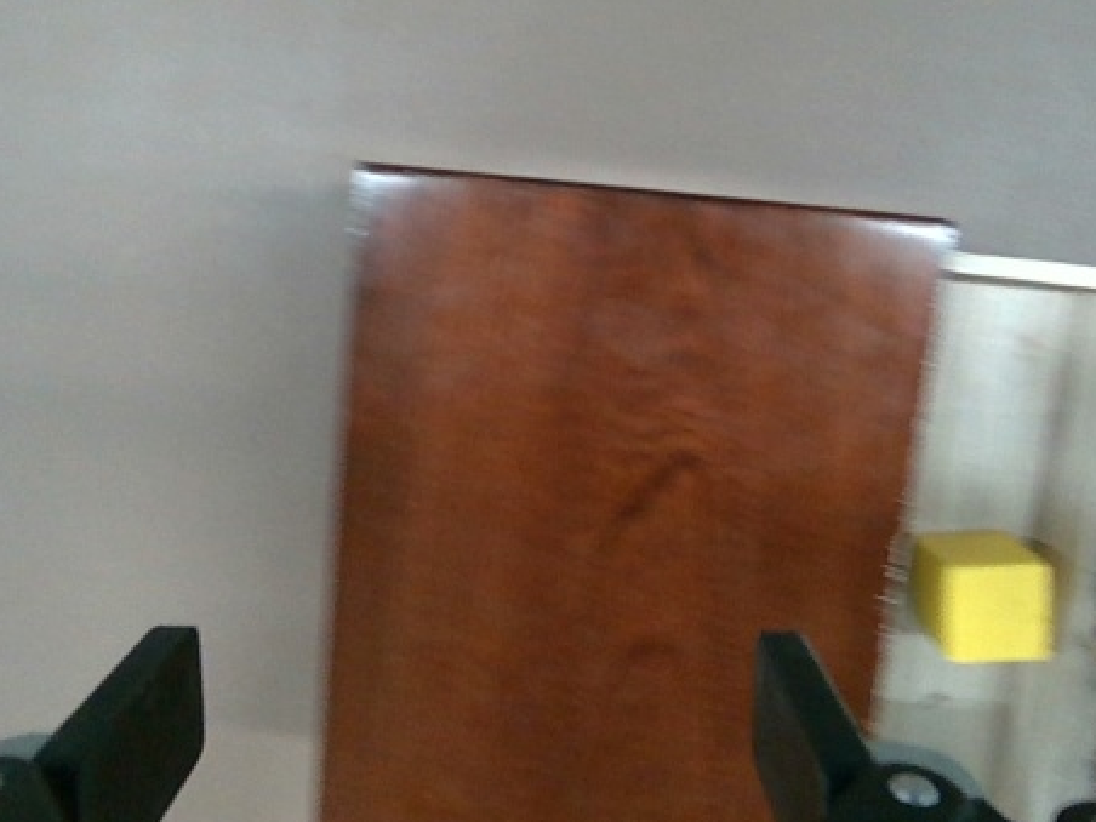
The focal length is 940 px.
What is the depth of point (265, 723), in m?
0.682
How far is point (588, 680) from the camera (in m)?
0.434
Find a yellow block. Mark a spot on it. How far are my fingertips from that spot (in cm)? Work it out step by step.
Where the fingertips would meet: at (477, 681), depth: about 16.4 cm
Yellow block: at (983, 592), depth: about 46.4 cm
Ahead = object depth - fingertip depth = 46.4 - 16.4 = 30.0 cm
Right of the fingertips: about 23.2 cm
Down from the fingertips: about 7.0 cm
Total distance = sqrt(ahead^2 + right^2 + down^2) = sqrt(30.0^2 + 23.2^2 + 7.0^2) = 38.6 cm
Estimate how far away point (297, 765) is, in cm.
68.4
